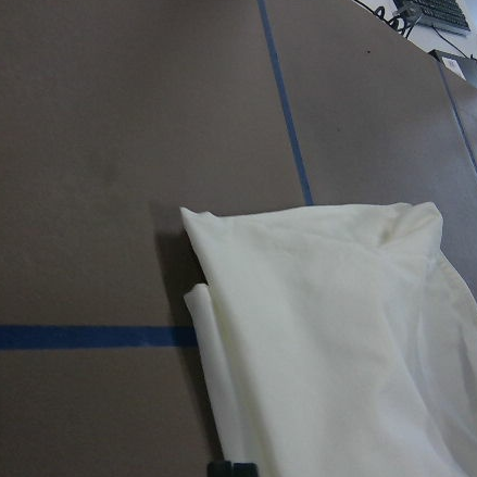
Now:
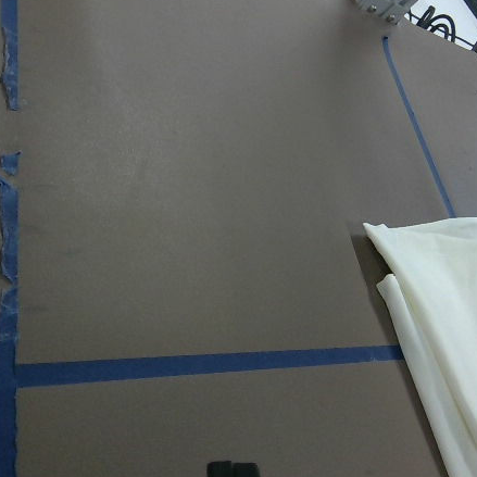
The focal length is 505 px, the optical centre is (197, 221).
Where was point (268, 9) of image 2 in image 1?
out of view
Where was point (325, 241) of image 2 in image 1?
[126, 224]
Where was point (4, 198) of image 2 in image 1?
out of view
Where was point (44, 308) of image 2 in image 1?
out of view
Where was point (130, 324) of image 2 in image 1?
out of view
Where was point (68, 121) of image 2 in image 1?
out of view
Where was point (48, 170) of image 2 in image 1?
out of view
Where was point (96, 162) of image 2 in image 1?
out of view
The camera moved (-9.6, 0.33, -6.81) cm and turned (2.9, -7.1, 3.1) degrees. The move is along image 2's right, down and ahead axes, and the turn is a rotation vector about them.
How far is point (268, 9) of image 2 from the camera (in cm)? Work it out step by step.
In image 1: out of view, so can't triangulate
Depth by eye ~ 46.8 cm
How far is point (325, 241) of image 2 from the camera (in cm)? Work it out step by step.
In image 1: (126, 224)
Lens distortion: small
With the camera's turn undone = (126, 224) rotated by (-2.9, 7.1, -3.1) degrees = (190, 252)
Disparity in x = 190 - 325 = -135 px
Pixels from centre = 190 - 197 = -7 px
Depth = (focal length * move right - pixels from centre * move ahead) / disparity = (505 * (-9.6) - (-7) * (-6.81)) / (-135) = (-4848 - 47.67) / (-135) = -4895.67 / (-135) = 36.3 cm
